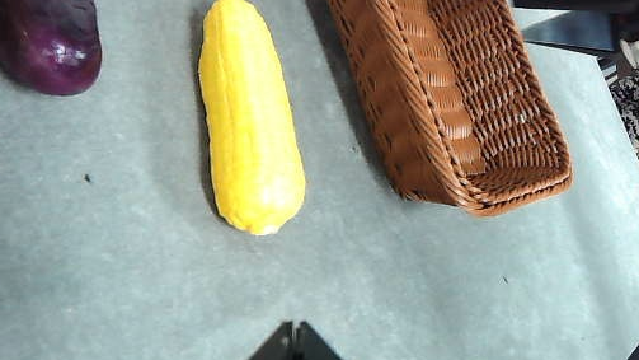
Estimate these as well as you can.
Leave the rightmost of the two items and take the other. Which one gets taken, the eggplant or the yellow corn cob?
the eggplant

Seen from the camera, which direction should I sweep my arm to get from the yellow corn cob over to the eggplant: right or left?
left

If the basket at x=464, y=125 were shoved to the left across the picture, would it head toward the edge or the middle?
the middle

